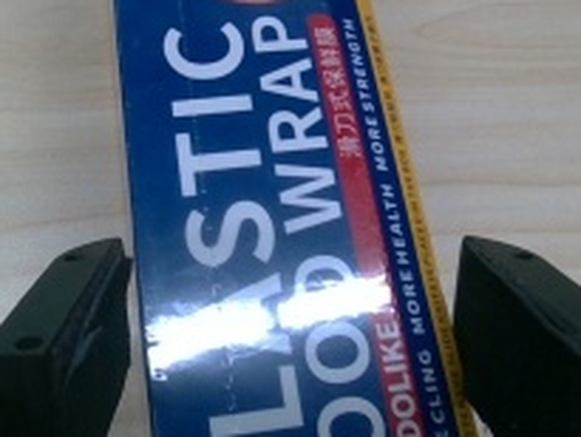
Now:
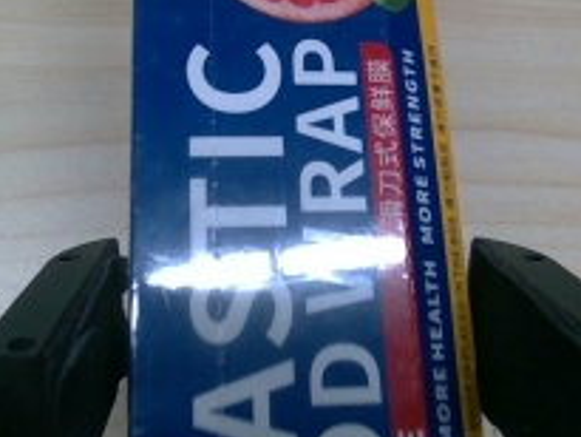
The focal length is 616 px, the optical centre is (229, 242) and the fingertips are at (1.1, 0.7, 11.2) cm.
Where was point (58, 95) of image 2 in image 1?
[52, 175]
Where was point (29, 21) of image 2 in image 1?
[23, 109]
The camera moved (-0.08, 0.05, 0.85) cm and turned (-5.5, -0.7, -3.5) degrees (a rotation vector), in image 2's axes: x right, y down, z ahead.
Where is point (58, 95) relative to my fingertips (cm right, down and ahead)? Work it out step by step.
Same point in image 1: (52, 175)
Lens distortion: small
Corrected for the turn = (52, 175) rotated by (5.5, 0.7, 3.5) degrees = (64, 104)
Disparity in y = 104 - 95 = 9 px, too small to triangulate
Depth by eye ≈ 14.3 cm
Right of the camera = (x - centre x) · depth / focal length = (58 - 229) · 14.3 / 616 = -4.0 cm
Down from the camera = (y - centre y) · depth / focal length = (95 - 242) · 14.3 / 616 = -3.4 cm
From the fingertips = (right, down, depth) - fingertips = (-4.0, -3.4, 14.3) - (1.1, 0.7, 11.2) = (-5.1, -4.1, 3.1) cm
Would the fingertips close on that exact spot? no
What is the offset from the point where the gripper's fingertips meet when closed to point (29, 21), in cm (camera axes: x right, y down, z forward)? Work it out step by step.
Same point in image 1: (23, 109)
Lens distortion: small, but the parallax is too slight for a reliable depth
Depth by eye ≈ 14.6 cm
Right of the camera = (x - centre x) · depth / focal length = (29 - 229) · 14.6 / 616 = -4.7 cm
Down from the camera = (y - centre y) · depth / focal length = (21 - 242) · 14.6 / 616 = -5.2 cm
From the fingertips = (right, down, depth) - fingertips = (-4.7, -5.2, 14.6) - (1.1, 0.7, 11.2) = (-5.8, -5.9, 3.4) cm
Would the fingertips close on that exact spot? no
